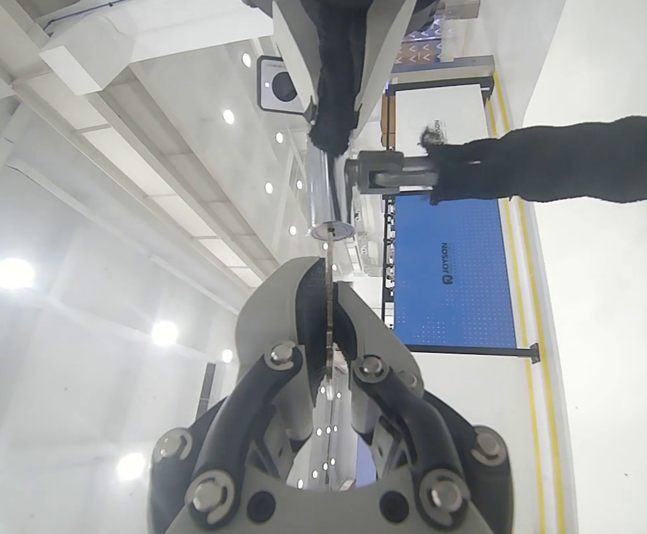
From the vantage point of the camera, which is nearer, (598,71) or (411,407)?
(411,407)

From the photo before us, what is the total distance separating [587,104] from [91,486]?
5.242m

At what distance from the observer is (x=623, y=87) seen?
335mm

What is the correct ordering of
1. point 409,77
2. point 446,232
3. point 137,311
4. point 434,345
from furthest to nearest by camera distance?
point 137,311 → point 409,77 → point 446,232 → point 434,345

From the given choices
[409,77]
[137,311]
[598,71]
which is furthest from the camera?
[137,311]

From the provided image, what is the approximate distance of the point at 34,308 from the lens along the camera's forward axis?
3.536 meters

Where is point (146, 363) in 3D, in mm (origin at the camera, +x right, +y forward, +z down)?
(-2534, 4444, 1378)

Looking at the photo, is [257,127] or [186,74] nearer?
[186,74]

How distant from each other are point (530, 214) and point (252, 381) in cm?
287.6

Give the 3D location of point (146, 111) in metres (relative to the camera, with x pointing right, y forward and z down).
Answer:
(-2.535, 4.572, -2.230)

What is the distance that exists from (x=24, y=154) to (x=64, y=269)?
1.549 meters

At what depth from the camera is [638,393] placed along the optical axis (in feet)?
0.965

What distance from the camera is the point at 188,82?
15.568 ft

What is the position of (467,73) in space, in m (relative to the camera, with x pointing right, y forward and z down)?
(1.470, 3.226, -1.981)

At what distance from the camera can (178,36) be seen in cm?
415.2

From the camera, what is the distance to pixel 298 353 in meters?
0.090

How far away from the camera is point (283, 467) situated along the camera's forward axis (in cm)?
8.6

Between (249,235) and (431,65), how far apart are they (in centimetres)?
393.2

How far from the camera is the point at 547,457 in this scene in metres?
1.918

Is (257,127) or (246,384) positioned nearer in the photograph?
(246,384)

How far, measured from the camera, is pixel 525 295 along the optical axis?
2.463m

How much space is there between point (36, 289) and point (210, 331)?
249.1 cm

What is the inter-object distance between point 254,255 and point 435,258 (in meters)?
4.124
